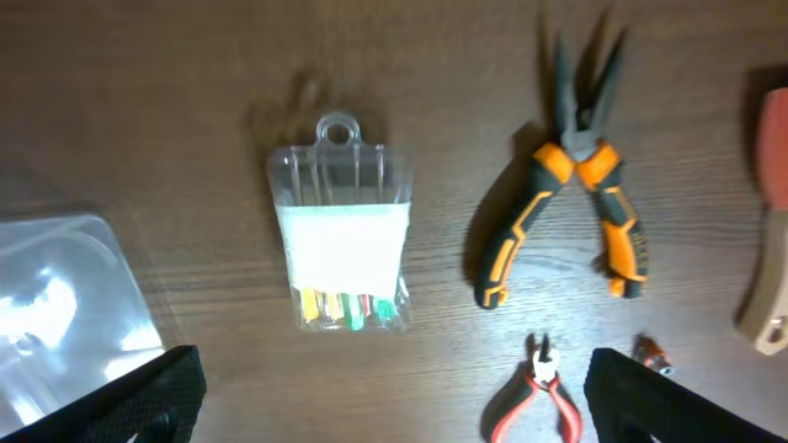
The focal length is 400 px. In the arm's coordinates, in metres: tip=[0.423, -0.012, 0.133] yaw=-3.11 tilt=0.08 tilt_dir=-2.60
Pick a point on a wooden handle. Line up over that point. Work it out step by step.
Wooden handle: pixel (765, 319)
Going straight down, the gripper lands at: (376, 207)
Error right in the image ≈ 0.262 m
Error up in the image ≈ -0.094 m
Image right, in the arm's axes = (cos(yaw), sin(yaw)) = (cos(-3.11), sin(-3.11)) = (-1.000, -0.032)
Image up, in the arm's axes = (-sin(yaw), cos(yaw)) = (0.032, -1.000)
Move = error right × image right + error up × image up = 0.262 × (-1.000, -0.032) + (-0.094) × (0.032, -1.000) = (-0.265, 0.086) m
Goal = tip + move = (0.423, -0.012) + (-0.265, 0.086) = (0.158, 0.074) m
Distance to move = √((-0.265)² + 0.086²) = 0.279 m
Lined up before moving (within 0.02 m)? 0.279 ≥ 0.02, so no
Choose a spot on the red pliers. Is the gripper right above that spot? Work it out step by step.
Red pliers: pixel (543, 379)
Going straight down, the gripper lands at: (376, 207)
Error right in the image ≈ 0.118 m
Error up in the image ≈ -0.144 m
Image right, in the arm's axes = (cos(yaw), sin(yaw)) = (cos(-3.11), sin(-3.11)) = (-1.000, -0.032)
Image up, in the arm's axes = (-sin(yaw), cos(yaw)) = (0.032, -1.000)
Move = error right × image right + error up × image up = 0.118 × (-1.000, -0.032) + (-0.144) × (0.032, -1.000) = (-0.123, 0.140) m
Goal = tip + move = (0.423, -0.012) + (-0.123, 0.140) = (0.300, 0.128) m
Distance to move = √((-0.123)² + 0.140²) = 0.186 m
Lined up (within 0.02 m)? 0.186 ≥ 0.02, so no
